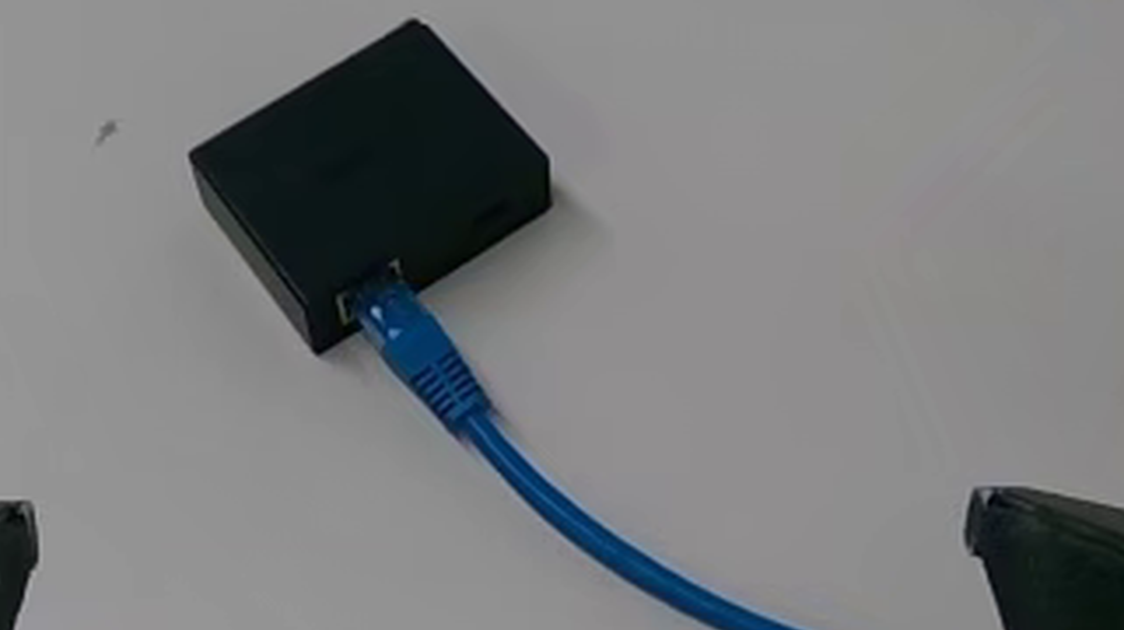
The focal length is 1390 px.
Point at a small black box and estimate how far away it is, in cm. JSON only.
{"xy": [390, 162], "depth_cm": 24.7}
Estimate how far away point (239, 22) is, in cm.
28.8
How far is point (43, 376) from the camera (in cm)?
25.7
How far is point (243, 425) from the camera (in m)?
0.248
